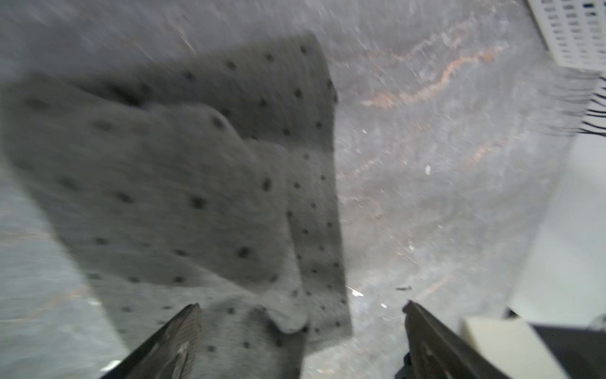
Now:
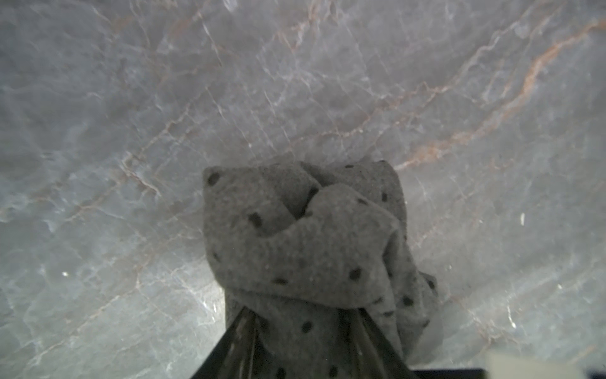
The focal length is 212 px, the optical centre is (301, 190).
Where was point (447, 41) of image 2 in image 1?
[408, 27]
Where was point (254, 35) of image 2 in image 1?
out of view
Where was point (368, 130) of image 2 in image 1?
[352, 68]
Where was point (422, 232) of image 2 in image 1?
[370, 158]
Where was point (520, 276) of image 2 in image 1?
[420, 212]
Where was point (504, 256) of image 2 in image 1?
[414, 194]
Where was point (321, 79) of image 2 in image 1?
[331, 16]
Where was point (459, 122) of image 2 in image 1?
[404, 86]
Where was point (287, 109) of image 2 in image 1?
[304, 28]
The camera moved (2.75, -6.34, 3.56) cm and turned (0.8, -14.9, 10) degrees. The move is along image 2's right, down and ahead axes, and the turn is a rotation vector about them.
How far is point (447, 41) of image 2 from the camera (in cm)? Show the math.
Match in image 1: (408, 27)
Lens distortion: small, but non-square pixels can throw off triangulation
Depth ≈ 10.9 cm
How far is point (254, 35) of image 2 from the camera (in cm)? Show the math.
Match in image 1: out of view, so can't triangulate
Depth ≈ 9.2 cm
